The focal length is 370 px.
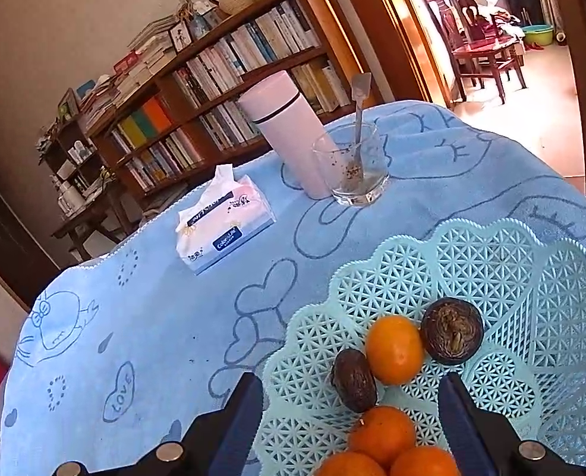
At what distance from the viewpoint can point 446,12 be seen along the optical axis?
2241mm

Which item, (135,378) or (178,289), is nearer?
(135,378)

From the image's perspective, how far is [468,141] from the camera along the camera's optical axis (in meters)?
0.372

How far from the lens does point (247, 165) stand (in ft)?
1.962

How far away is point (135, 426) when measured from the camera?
319 millimetres

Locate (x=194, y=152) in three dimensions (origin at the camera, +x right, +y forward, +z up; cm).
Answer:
(-52.2, 183.8, 45.3)

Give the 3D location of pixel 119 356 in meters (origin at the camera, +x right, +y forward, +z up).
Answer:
(-0.231, 0.421, -0.144)

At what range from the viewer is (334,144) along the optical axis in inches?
16.22

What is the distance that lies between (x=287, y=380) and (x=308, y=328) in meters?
0.037

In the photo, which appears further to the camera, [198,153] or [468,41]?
[468,41]

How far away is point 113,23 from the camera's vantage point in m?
1.564

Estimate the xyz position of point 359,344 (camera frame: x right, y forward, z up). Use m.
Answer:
(0.044, 0.237, -0.072)

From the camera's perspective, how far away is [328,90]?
1291 millimetres

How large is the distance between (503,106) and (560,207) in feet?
8.021

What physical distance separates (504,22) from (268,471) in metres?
3.488

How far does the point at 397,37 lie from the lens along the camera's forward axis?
119.4 cm

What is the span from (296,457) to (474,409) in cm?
14.0

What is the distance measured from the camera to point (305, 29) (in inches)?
46.12

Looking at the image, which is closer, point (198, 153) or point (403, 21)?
point (403, 21)

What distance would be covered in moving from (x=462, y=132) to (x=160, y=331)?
1.429ft

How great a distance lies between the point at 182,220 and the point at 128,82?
1492 millimetres

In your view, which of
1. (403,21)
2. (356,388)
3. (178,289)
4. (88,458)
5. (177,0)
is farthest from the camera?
(177,0)

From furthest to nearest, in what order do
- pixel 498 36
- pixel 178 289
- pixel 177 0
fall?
pixel 498 36 → pixel 177 0 → pixel 178 289
